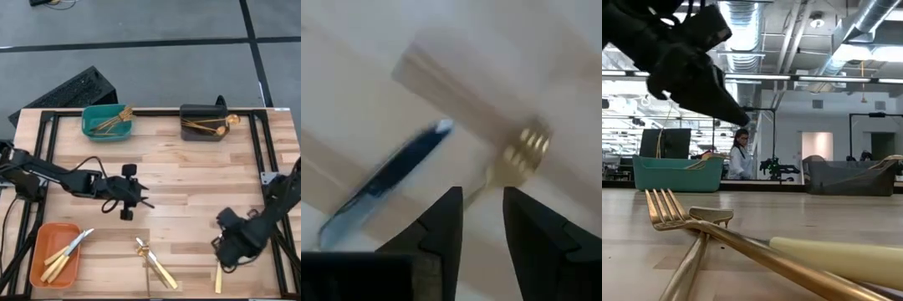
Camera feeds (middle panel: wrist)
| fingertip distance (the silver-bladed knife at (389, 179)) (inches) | 3.0 |
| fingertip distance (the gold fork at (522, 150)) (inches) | 3.0 |
